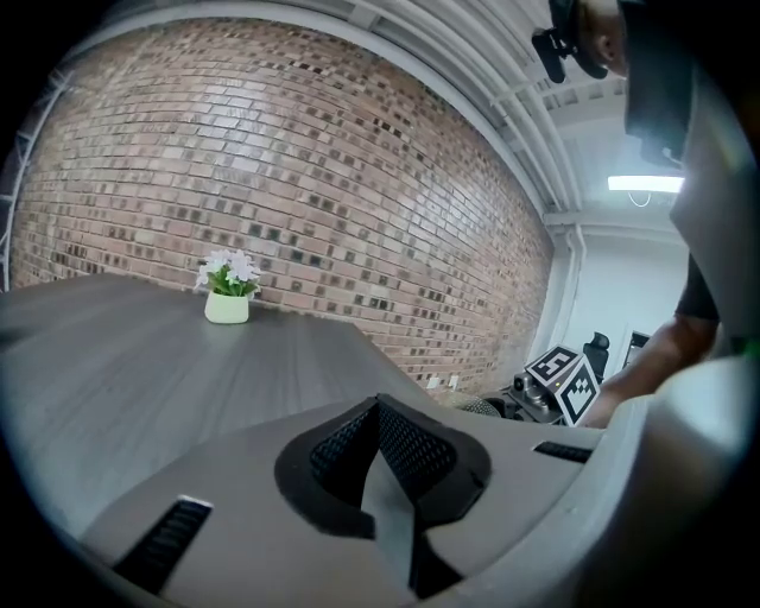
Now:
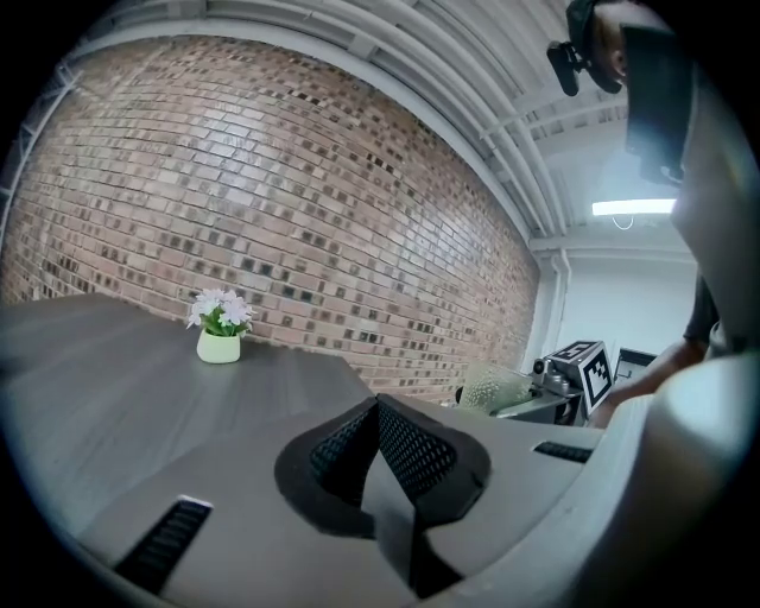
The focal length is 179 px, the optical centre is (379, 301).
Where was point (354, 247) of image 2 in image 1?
[363, 211]
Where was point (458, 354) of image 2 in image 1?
[470, 326]
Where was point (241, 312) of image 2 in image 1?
[249, 270]
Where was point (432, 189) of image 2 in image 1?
[442, 154]
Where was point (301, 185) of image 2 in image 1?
[306, 150]
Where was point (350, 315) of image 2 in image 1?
[360, 280]
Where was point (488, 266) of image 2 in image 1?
[501, 237]
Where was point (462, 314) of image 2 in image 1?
[474, 284]
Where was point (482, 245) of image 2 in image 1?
[495, 214]
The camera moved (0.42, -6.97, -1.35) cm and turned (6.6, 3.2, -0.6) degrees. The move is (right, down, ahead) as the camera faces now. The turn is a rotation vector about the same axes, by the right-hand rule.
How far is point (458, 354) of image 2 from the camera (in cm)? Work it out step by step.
In image 1: (470, 326)
Lens distortion: small
Without the rotation = (470, 326) rotated by (-6.6, -3.2, 0.6) degrees = (459, 347)
Disparity in y = 347 - 354 = -7 px, too small to triangulate
Depth ≈ 133.8 cm
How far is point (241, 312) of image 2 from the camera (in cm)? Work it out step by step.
In image 1: (249, 270)
Lens distortion: too large to triangulate
Depth ≈ 40.8 cm
